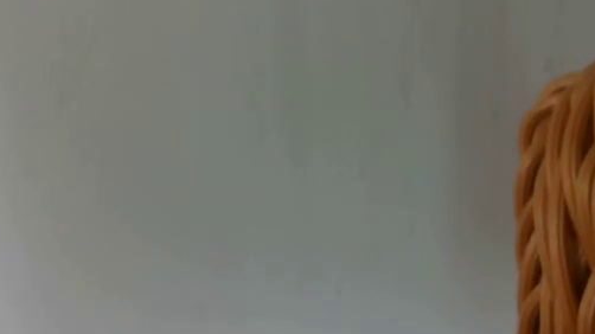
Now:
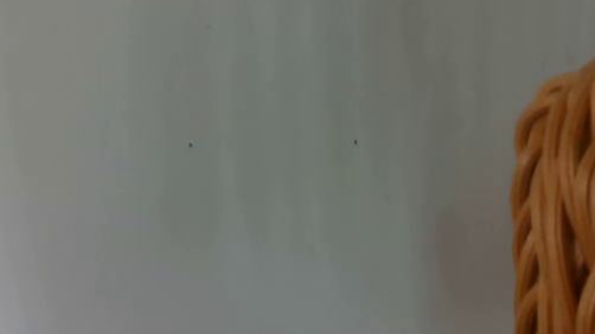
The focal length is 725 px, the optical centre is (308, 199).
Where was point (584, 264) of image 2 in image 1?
moved
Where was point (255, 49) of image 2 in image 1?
[245, 228]
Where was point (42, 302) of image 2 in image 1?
out of view
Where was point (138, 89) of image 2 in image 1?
[148, 272]
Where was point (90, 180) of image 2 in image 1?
out of view
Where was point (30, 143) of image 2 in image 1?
[64, 324]
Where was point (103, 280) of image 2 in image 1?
out of view
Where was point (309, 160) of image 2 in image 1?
[294, 312]
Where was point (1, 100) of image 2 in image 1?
[42, 293]
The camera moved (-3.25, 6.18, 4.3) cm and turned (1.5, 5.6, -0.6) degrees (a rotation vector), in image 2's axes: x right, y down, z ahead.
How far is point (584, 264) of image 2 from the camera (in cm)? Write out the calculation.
Match in image 1: it moved, so can't triangulate
Depth by eye ≈ 12.9 cm
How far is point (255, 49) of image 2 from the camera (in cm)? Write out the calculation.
Match in image 1: (245, 228)
Lens distortion: small
Without the rotation = (245, 228) rotated by (-1.5, -5.6, 0.6) degrees = (172, 247)
Disparity in y = 247 − 49 = 198 px
Pixels from centre = 247 − 199 = 48 px
Depth = (focal length × move down − pixels from centre × move ahead) ÷ disparity = (725 × 6.18 − 48 × 4.3) ÷ 198 = (4480.5 − 206.4) ÷ 198 = 4274.1 ÷ 198 = 21.6 cm
